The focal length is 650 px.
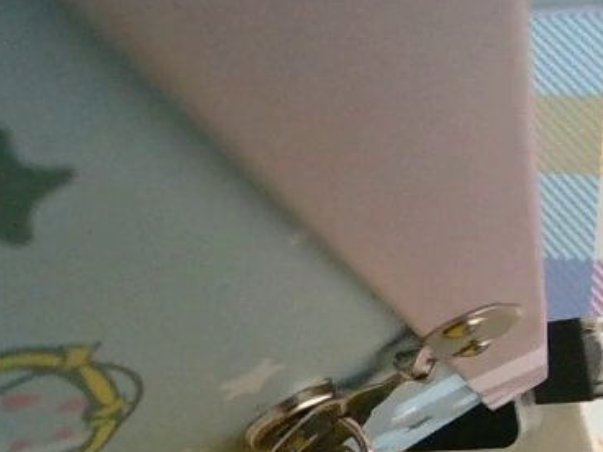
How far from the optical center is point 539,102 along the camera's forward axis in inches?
27.06

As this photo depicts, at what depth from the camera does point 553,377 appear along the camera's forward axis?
0.17 metres

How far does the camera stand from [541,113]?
2.244ft

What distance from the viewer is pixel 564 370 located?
0.17 m

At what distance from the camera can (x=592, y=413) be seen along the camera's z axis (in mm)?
608

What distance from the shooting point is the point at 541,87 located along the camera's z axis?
69.0 cm
